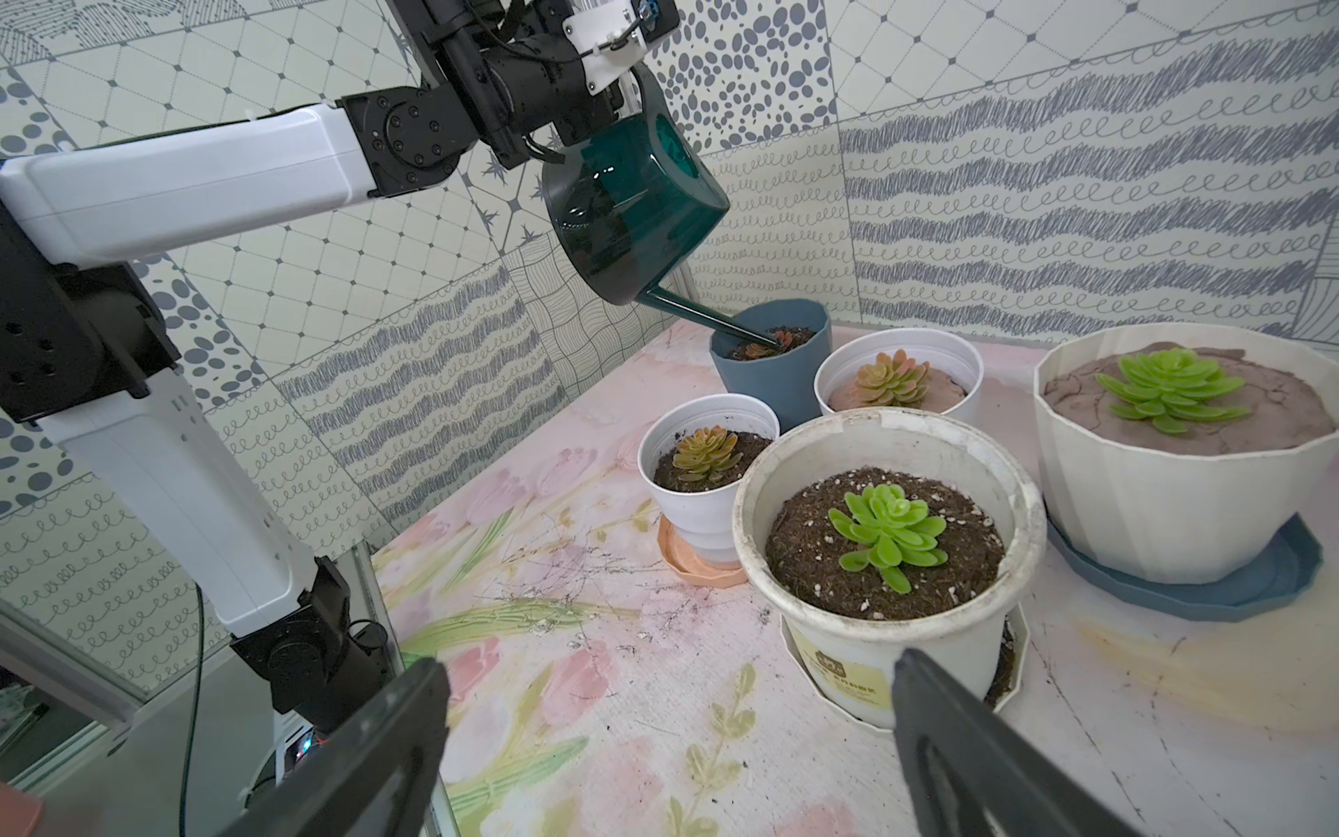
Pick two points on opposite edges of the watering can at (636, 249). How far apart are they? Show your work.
True span ~ 16.7 cm
Endpoints: (585, 281), (726, 195)
Span in the image = sqrt((726 - 585)**2 + (281 - 195)**2) = 165 px
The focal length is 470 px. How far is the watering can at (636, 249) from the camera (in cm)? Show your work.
Depth = focal length * true span / span in the image = 470 * 16.7 / 165 = 47.6 cm
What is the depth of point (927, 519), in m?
0.283
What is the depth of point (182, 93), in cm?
51.6
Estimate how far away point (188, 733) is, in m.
0.527
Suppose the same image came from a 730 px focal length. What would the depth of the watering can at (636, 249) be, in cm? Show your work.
Depth = focal length * true span / span in the image = 730 * 16.7 / 165 = 73.9 cm
